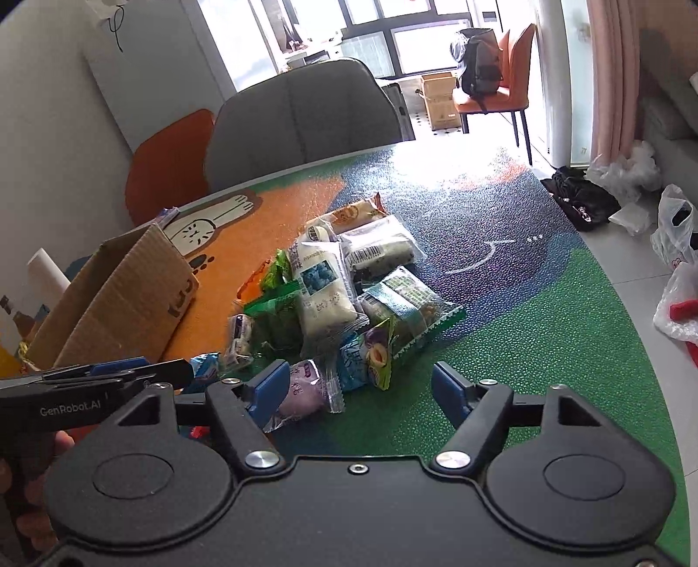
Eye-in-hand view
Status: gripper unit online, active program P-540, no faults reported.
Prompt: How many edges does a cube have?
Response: A cube has 12 edges.

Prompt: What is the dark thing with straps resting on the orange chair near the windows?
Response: A backpack

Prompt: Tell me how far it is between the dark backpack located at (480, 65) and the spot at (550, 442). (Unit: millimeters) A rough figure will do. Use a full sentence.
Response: The straight-line distance between the dark backpack located at (480, 65) and the spot at (550, 442) is 1898mm.

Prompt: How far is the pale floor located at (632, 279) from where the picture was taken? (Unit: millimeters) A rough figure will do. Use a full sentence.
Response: The pale floor located at (632, 279) appears at a camera distance of 994mm.

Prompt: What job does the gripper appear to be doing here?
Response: It seems to be picking up packaged snacks from a pile on the table.

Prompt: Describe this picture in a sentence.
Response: A black gripper is held over a colourful table with a heap of wrapped packets and an open cardboard box on it, in a bright room with chairs and windows behind.

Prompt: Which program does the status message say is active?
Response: The active program is P-540.

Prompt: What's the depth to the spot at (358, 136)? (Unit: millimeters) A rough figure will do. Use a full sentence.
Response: The distance from the camera to the spot at (358, 136) is 639mm.

